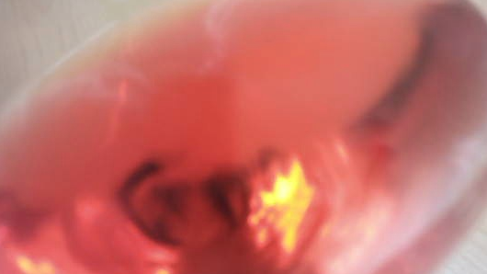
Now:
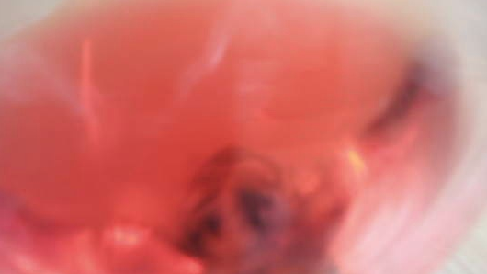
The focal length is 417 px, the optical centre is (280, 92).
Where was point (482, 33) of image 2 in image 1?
out of view
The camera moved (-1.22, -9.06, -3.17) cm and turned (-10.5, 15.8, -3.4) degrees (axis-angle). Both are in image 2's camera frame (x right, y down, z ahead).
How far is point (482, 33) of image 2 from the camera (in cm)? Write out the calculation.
Same point in image 1: out of view, so can't triangulate
Estimated depth ≈ 47.8 cm
